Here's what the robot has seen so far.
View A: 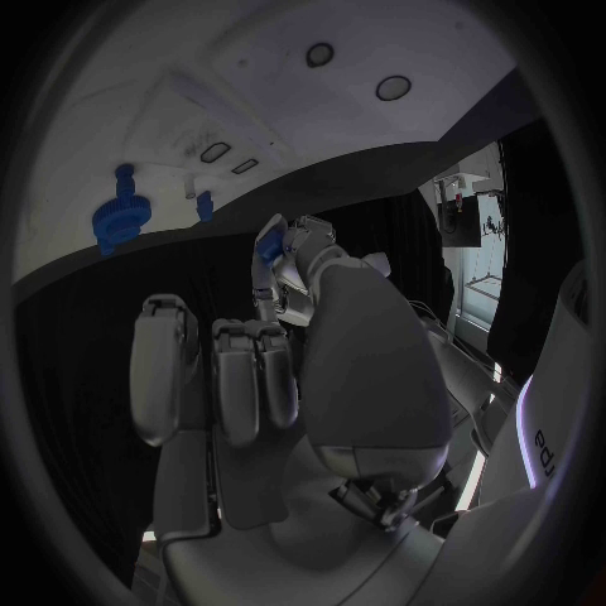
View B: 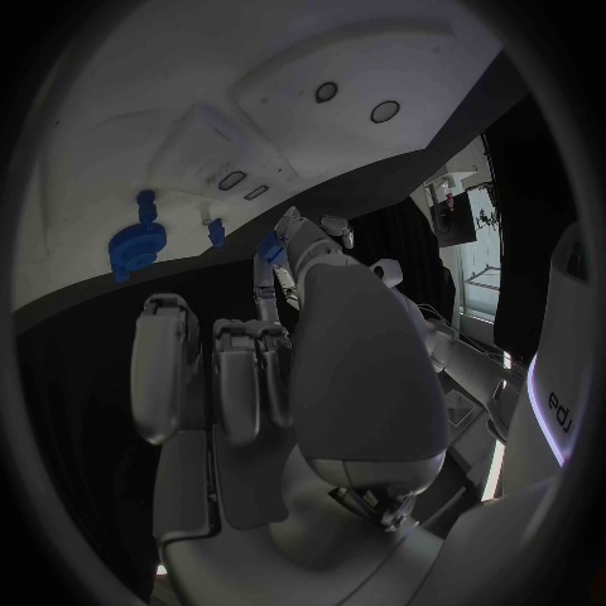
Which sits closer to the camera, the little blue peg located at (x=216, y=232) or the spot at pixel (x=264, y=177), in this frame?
the spot at pixel (x=264, y=177)
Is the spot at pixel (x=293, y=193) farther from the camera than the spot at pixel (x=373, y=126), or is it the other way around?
the spot at pixel (x=293, y=193)
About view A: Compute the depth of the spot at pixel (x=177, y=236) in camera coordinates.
11.8 inches
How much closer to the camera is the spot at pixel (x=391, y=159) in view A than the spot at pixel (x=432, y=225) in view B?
42.6 inches
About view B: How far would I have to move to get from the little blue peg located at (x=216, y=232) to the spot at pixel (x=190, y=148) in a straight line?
5.0 inches
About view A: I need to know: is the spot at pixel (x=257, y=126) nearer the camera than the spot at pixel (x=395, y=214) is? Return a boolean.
true
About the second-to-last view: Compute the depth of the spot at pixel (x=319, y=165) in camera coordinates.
7.5 inches
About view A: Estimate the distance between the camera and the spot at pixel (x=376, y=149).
6.1 inches
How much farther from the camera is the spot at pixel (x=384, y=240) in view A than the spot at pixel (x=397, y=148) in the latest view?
38.9 inches
